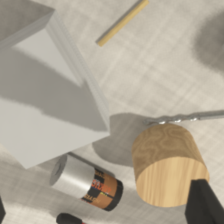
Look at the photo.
the battery near x=86, y=182 horizontal side vs hand: left
L/R of the drill bit near x=198, y=117 w.r.t. gripper: right
jaw tips to the battery near x=86, y=182 forward along the tool axis (cm): 5.8
